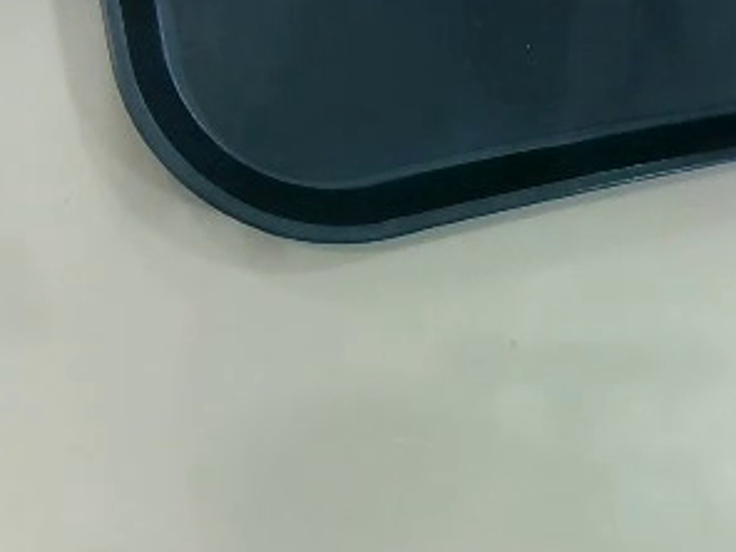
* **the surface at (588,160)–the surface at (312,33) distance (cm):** 8.6
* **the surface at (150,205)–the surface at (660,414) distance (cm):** 16.9
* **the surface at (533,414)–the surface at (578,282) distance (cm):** 4.2
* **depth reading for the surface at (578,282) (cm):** 26.5
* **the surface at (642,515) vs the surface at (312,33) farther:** surface at (642,515)
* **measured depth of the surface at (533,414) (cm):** 26.4
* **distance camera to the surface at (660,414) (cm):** 27.5
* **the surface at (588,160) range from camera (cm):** 25.4
